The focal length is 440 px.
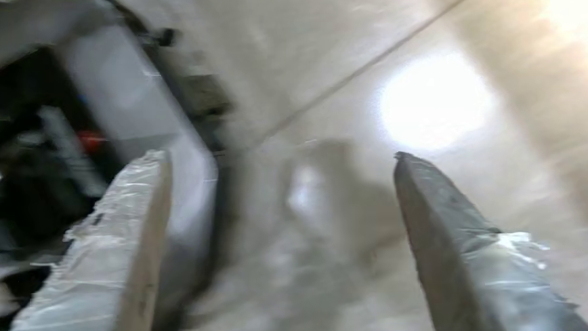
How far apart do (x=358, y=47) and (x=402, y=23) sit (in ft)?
0.22

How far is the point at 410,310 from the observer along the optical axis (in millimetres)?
677

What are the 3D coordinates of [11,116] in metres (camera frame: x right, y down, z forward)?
(-0.358, -0.063, 0.525)

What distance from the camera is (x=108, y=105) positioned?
49.5 cm

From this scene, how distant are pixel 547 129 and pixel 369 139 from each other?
23.3 centimetres

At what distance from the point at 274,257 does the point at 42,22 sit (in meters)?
0.47

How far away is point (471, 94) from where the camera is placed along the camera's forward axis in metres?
0.65

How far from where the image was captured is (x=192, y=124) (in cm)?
48.9

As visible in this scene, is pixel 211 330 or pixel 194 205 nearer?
pixel 194 205

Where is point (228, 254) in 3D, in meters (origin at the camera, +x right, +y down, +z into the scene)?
(-0.114, 0.153, 0.742)

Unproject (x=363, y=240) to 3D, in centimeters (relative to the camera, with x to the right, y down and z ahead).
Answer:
(10.4, 11.6, 68.7)

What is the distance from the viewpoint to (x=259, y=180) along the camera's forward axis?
71.6 centimetres

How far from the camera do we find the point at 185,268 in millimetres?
507

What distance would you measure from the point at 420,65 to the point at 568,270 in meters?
0.35

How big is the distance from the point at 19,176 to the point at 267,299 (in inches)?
16.39

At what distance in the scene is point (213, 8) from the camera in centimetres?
71.8

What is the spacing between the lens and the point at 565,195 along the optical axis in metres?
0.63

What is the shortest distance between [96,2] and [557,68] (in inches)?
23.30

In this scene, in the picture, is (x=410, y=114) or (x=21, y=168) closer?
(x=21, y=168)

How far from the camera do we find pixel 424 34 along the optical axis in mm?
661

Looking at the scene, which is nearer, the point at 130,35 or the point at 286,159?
the point at 130,35
